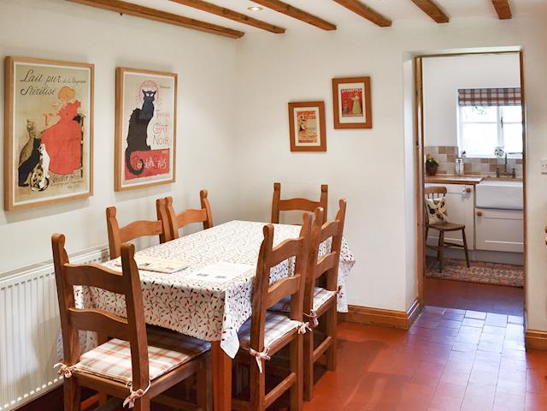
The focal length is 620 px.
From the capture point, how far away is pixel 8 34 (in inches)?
112

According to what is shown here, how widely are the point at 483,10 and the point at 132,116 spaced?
2199mm

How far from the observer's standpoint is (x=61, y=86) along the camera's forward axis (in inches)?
122

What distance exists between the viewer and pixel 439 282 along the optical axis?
5633 mm

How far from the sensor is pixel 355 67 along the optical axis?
170 inches

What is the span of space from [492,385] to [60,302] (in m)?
2.37

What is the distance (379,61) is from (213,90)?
119 centimetres

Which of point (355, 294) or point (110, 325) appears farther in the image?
point (355, 294)

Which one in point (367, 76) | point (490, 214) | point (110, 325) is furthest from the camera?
point (490, 214)

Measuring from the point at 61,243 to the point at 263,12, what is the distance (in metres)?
1.97

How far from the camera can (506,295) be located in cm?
519

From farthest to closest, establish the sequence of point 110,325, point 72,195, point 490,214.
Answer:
point 490,214 → point 72,195 → point 110,325

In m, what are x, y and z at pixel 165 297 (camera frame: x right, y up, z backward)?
(-0.47, -0.40, -2.70)

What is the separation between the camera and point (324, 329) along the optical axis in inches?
152

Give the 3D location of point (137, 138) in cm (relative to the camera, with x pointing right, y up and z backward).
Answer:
(-81, 40, -368)

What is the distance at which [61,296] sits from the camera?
256cm

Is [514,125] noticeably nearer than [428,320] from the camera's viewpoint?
No

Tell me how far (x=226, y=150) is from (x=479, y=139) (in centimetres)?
337

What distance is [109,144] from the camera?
3516mm

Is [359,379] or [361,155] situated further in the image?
[361,155]

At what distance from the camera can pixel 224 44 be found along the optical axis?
4559mm

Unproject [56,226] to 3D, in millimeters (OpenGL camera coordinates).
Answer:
(-1112, -108, -3186)

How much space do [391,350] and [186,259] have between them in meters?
1.62
